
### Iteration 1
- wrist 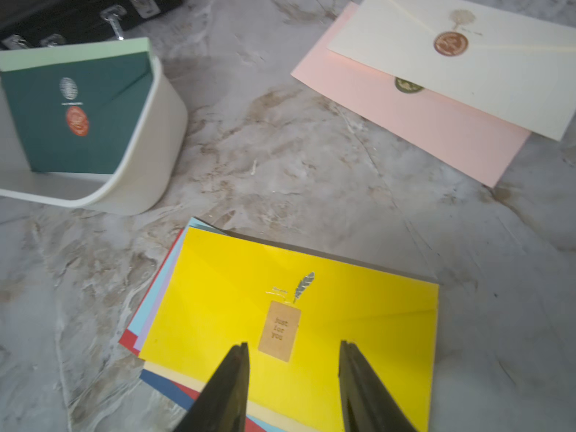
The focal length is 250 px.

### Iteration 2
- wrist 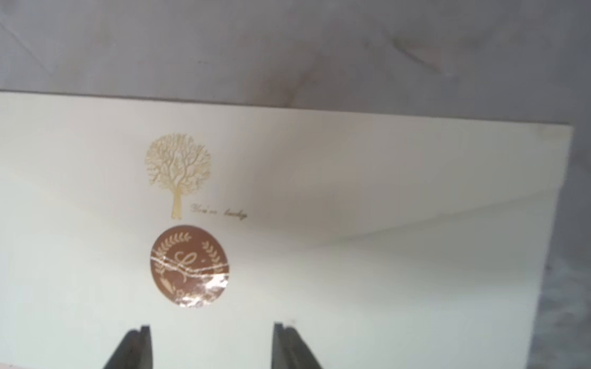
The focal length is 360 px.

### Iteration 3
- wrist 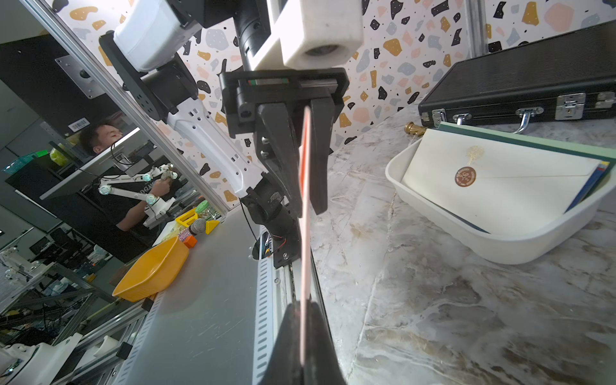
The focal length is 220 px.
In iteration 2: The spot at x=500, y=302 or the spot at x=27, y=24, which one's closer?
the spot at x=27, y=24

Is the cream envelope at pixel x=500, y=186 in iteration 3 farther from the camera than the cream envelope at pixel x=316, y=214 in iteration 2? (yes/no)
yes

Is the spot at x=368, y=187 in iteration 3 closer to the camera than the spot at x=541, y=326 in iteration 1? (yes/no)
no

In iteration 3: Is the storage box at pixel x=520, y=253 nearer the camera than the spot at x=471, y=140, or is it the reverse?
the storage box at pixel x=520, y=253

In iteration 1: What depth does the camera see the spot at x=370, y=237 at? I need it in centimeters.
approx. 20.7 centimeters

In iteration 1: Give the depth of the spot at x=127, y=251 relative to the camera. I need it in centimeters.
approx. 26.4 centimeters

